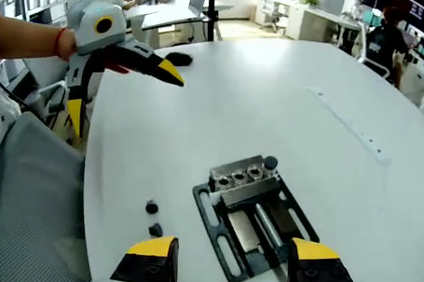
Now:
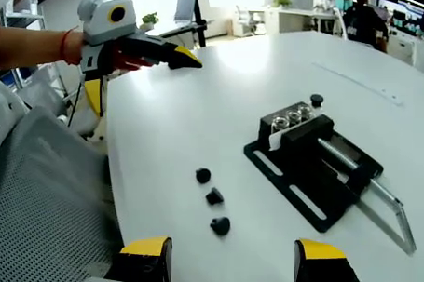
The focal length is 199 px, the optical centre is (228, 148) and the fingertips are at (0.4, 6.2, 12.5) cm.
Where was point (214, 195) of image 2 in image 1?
[155, 230]
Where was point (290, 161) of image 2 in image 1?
[226, 216]
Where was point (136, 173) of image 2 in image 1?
[103, 190]
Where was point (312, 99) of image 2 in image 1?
[265, 162]
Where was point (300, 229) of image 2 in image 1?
[215, 277]
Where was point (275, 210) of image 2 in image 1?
[200, 255]
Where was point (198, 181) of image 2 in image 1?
[147, 211]
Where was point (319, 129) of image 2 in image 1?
[260, 196]
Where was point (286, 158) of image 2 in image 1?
[223, 213]
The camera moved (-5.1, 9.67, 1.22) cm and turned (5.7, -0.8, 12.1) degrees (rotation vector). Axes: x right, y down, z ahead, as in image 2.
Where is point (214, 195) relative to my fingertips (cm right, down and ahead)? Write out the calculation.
In image 1: (155, 230)
Lens distortion: too large to triangulate
Depth by eye ≈ 20.6 cm
Right of the camera = (x − centre x) × depth ÷ focal length = (214 − 228) × 20.6 ÷ 199 = -1.4 cm
Down from the camera = (y − centre y) × depth ÷ focal length = (195 − 148) × 20.6 ÷ 199 = 4.9 cm
Offset = (right, down, depth) − fingertips = (-1.4, 4.9, 20.6) − (0.4, 6.2, 12.5) = (-1.8, -1.3, 8.1) cm
Between the fingers? no
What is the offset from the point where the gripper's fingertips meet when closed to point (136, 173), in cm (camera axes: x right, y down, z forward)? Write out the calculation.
In image 1: (103, 190)
Lens distortion: too large to triangulate
Depth by eye ≈ 25.8 cm
Right of the camera ≈ -13.0 cm
Down from the camera ≈ 3.5 cm
Offset = (right, down, depth) − fingertips = (-13.0, 3.5, 25.8) − (0.4, 6.2, 12.5) = (-13.4, -2.7, 13.3) cm
Between the fingers? no
